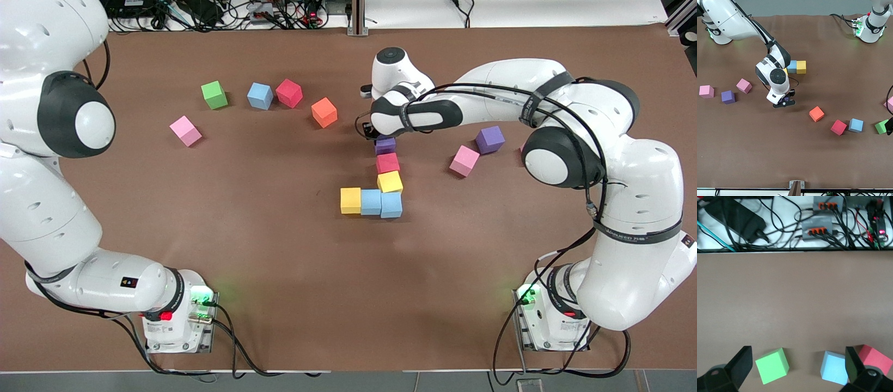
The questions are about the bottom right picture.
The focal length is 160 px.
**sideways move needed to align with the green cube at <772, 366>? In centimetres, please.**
Looks like 7.8cm to the left.

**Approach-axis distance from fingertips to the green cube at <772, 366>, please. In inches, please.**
Approx. 8.3in.

